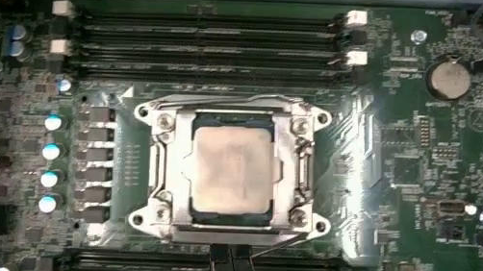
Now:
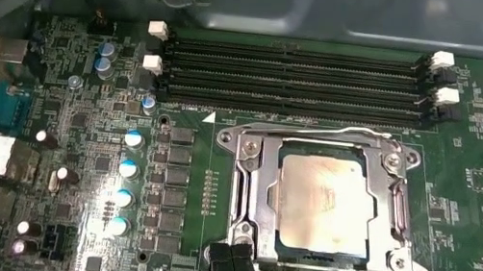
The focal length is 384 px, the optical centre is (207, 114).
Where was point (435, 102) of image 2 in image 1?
[344, 65]
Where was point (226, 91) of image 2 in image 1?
[142, 64]
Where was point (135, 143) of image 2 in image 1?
[55, 127]
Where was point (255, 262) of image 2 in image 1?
[172, 226]
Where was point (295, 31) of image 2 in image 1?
out of view
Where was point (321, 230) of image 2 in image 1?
[231, 194]
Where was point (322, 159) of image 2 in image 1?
[233, 128]
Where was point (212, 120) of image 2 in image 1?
[130, 95]
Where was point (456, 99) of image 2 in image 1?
[363, 61]
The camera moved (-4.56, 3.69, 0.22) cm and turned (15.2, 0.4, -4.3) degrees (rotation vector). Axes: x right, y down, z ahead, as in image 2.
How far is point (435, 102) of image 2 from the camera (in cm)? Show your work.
In image 1: (344, 65)
Lens distortion: small
With the camera's turn undone = (344, 65) rotated by (-15.2, -0.4, 4.3) degrees = (341, 178)
Parallax in x = 341 - 435 = -94 px
Pixels from centre = 341 - 207 = 134 px
Depth = (focal length × move right - pixels from centre × move ahead) / parallax = (384 × (-4.56) - 134 × 0.22) / (-94) = (-1751.04 - 29.48) / (-94) = -1780.52 / (-94) = 18.9 cm
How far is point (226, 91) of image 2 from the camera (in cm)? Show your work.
In image 1: (142, 64)
Lens distortion: small
With the camera's turn undone = (142, 64) rotated by (-15.2, -0.4, 4.3) degrees = (139, 162)
Parallax in x = 139 - 226 = -87 px
Pixels from centre = 139 - 207 = -68 px
Depth = (focal length × move right - pixels from centre × move ahead) / parallax = (384 × (-4.56) - (-68) × 0.22) / (-87) = (-1751.04 - (-14.96)) / (-87) = -1736.08 / (-87) = 20.0 cm
